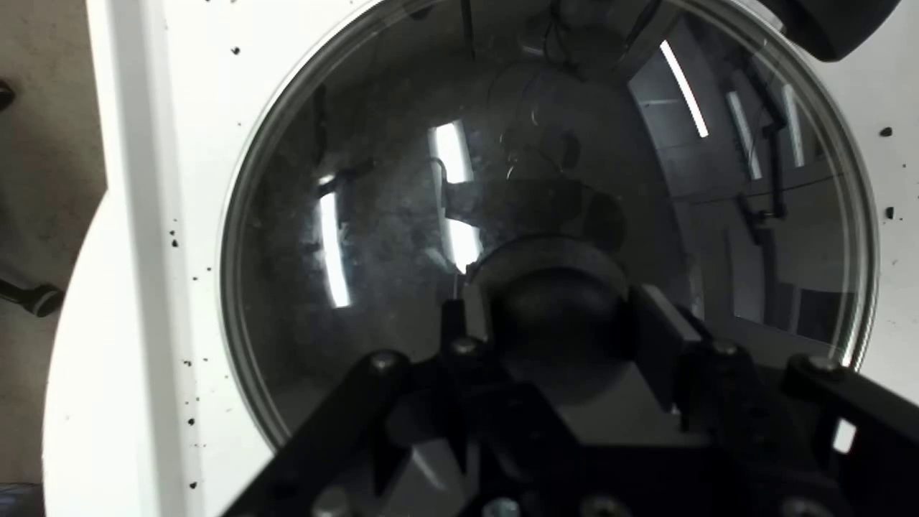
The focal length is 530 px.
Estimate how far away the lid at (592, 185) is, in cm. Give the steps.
True size ≈ 23.8 cm
Opposite edges: (224, 237), (854, 149)
Apparent size = √((854 - 224)² + (237 - 149)²) = 636 px
Depth = focal length × true size / apparent size = 530 × 23.8 / 636 = 19.8 cm
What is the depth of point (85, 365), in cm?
36.6
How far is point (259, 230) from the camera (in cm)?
20.6
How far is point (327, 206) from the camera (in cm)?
20.8
